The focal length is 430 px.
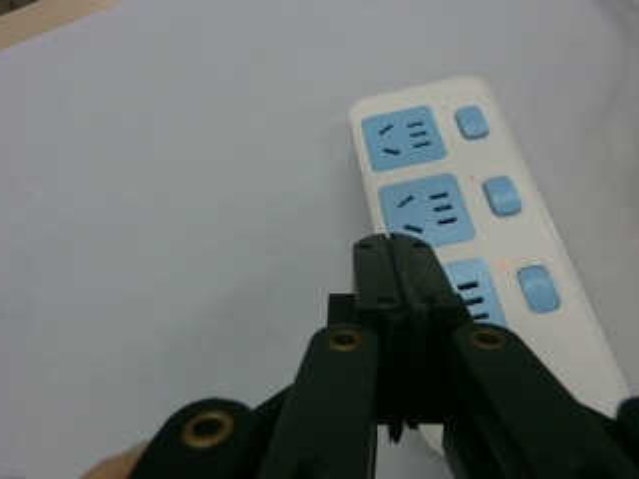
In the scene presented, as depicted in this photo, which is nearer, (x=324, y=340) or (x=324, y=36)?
(x=324, y=340)

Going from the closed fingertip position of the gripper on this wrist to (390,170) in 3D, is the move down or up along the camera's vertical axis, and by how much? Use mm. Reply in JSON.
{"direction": "up", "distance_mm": 38}

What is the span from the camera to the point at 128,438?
0.19m

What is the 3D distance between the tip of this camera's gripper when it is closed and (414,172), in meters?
0.09

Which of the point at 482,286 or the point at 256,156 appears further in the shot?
the point at 256,156

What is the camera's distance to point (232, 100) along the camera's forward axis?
27.5 centimetres

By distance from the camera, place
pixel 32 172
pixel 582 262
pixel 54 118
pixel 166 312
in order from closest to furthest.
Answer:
pixel 582 262 → pixel 166 312 → pixel 32 172 → pixel 54 118

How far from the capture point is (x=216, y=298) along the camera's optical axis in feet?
0.69

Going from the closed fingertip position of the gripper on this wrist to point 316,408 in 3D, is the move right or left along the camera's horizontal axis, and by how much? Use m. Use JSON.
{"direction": "left", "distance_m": 0.019}

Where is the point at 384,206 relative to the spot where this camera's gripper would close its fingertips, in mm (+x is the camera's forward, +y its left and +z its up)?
(73, -9, 21)

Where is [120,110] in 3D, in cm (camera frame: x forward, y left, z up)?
(28.8, 12.8, 8.3)

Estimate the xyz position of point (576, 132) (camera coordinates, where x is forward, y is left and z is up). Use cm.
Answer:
(22.1, -13.8, 5.7)

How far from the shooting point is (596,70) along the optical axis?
0.24 m

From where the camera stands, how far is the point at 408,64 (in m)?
0.27

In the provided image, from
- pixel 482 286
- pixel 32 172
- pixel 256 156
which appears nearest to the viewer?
pixel 482 286

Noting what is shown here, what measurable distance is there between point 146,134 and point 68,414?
6.32 inches

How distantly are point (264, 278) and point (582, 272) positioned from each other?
14.6cm

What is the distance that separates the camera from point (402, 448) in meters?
0.16

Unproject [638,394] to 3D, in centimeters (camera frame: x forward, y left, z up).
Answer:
(15.8, -12.4, -6.0)

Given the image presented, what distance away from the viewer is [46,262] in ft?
0.79

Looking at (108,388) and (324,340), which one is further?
(108,388)

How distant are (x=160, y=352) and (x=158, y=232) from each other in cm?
6.6

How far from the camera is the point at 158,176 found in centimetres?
25.5

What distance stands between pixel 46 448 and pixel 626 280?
0.26 meters

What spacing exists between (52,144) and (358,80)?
19.6 centimetres

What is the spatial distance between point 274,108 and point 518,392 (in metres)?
0.24

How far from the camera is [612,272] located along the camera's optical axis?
7.16 inches
